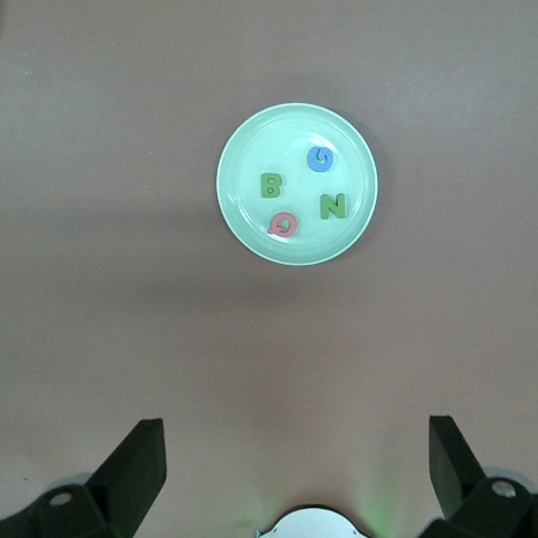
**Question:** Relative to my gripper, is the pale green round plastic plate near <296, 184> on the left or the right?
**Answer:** left

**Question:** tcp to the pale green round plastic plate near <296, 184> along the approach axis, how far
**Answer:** 42.5 cm

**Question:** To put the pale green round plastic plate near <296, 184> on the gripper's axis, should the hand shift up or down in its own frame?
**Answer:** up

